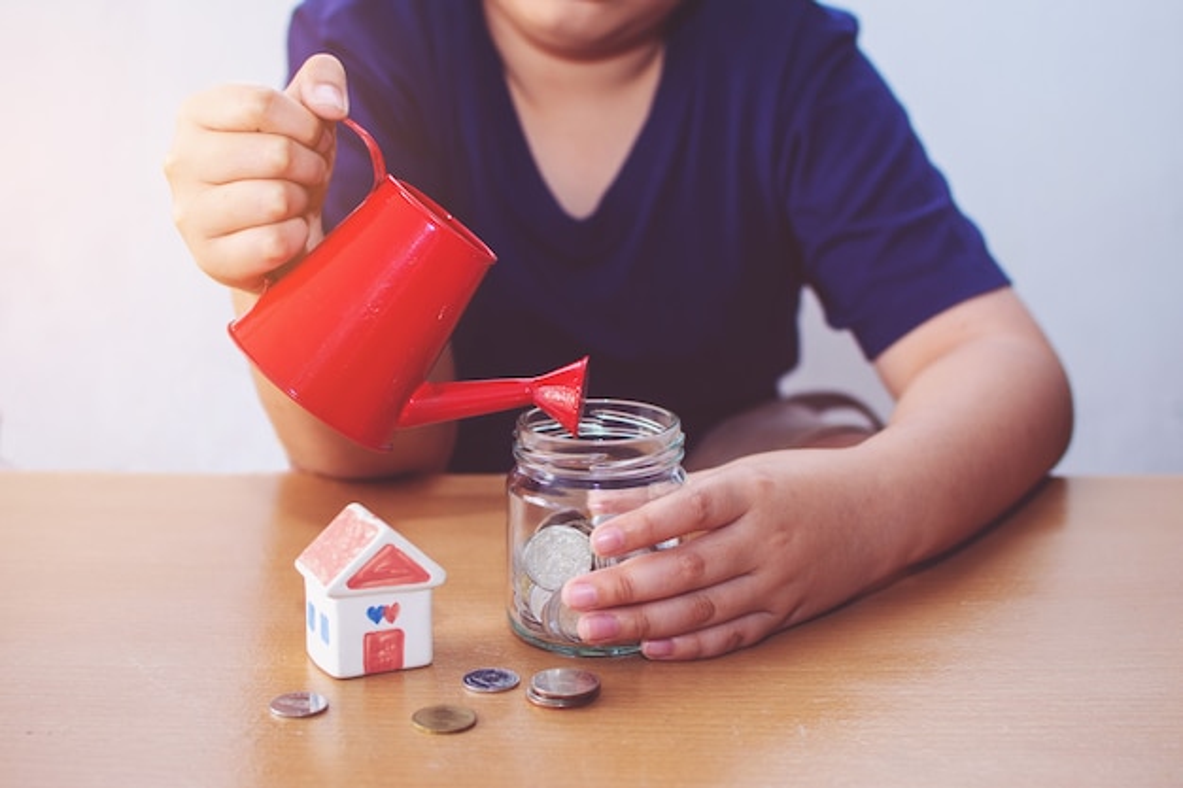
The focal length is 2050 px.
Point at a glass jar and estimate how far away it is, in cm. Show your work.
Location: (579, 505)
Opposite edges: (522, 637), (626, 401)
Span in pixels = √((626 − 522)² + (637 − 401)²) = 258 px
Physical span ≈ 9.1 cm
Depth = focal length × physical span ÷ span in pixels = 2050 × 9.1 ÷ 258 = 72.3 cm
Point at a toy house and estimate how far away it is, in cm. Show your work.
Location: (367, 598)
Opposite edges: (352, 503), (378, 671)
Span in pixels = √((378 − 352)² + (671 − 503)²) = 170 px
Physical span ≈ 5.8 cm
Depth = focal length × physical span ÷ span in pixels = 2050 × 5.8 ÷ 170 = 69.9 cm
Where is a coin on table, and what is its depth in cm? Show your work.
Location: (562, 688)
Opposite edges: (526, 690), (598, 685)
Span in pixels = √((598 − 526)² + (690 − 685)²) = 72 px
Physical span ≈ 2.4 cm
Depth = focal length × physical span ÷ span in pixels = 2050 × 2.4 ÷ 72 = 68.3 cm
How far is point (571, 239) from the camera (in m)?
1.07
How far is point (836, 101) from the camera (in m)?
1.04
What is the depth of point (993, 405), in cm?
88.7
